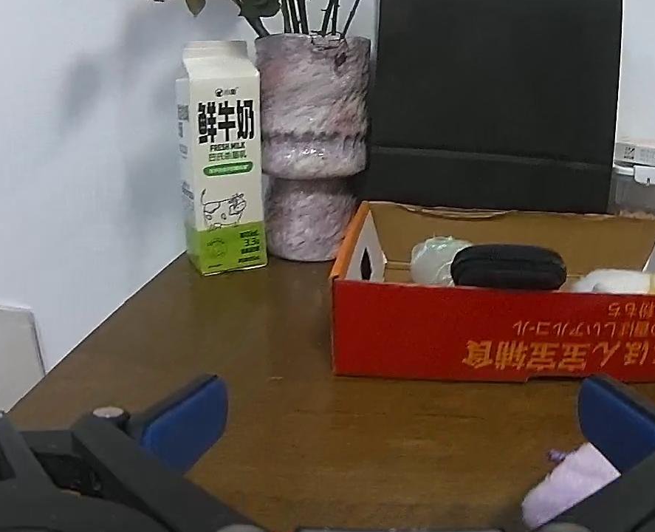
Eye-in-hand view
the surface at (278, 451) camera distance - 29.6 cm.
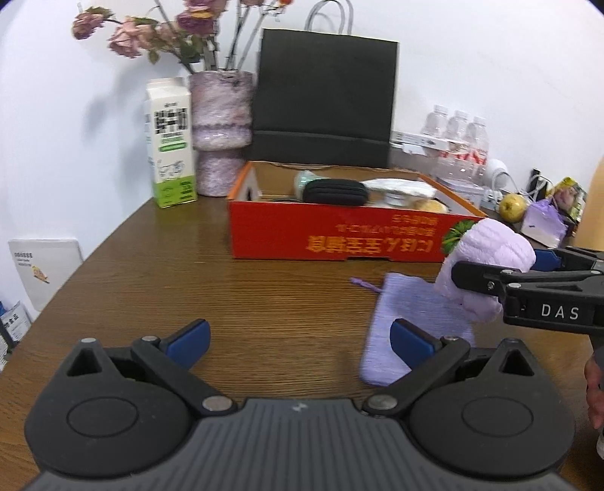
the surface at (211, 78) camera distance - 39.8 cm.
